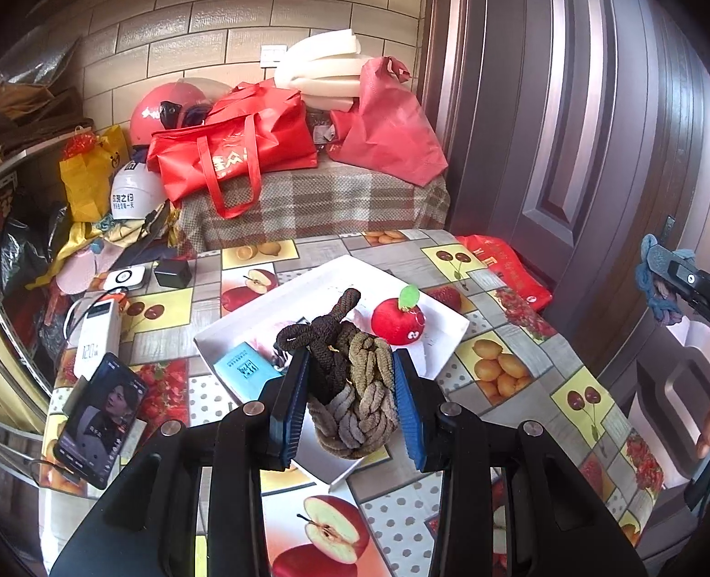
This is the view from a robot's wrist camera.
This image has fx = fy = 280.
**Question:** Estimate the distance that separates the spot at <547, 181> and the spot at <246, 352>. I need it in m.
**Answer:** 0.852 metres

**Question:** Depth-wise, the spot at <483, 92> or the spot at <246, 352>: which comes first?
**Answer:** the spot at <246, 352>

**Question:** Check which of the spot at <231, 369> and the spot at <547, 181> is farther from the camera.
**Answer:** the spot at <547, 181>

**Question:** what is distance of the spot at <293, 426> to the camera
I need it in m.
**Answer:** 0.076 metres

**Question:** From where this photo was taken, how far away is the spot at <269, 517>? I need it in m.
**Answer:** 0.198 metres

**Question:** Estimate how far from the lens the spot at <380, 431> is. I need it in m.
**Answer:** 0.106 metres

